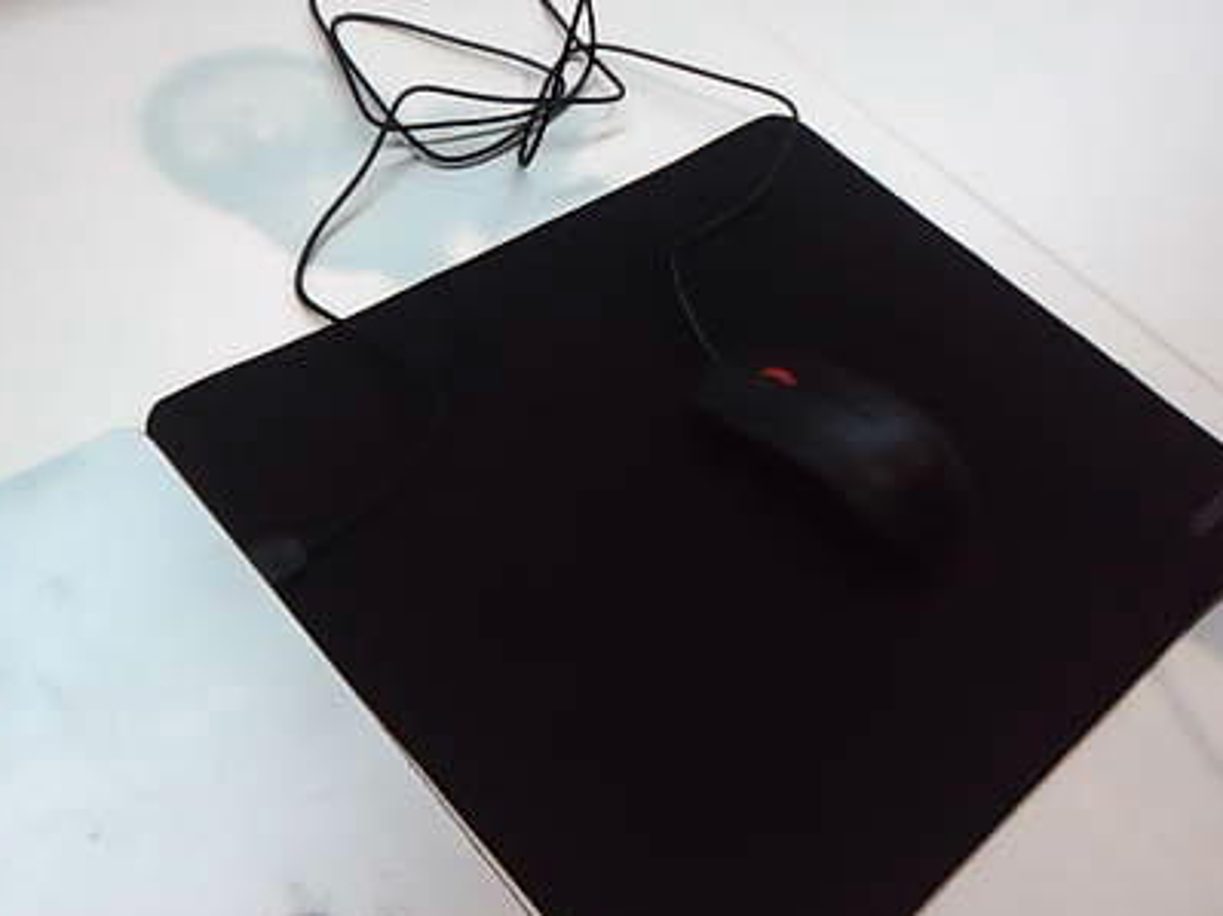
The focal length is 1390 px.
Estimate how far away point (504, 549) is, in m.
0.48
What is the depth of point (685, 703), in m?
0.45
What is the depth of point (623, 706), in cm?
44.9
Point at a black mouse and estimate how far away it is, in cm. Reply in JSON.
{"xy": [810, 415], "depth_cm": 51.3}
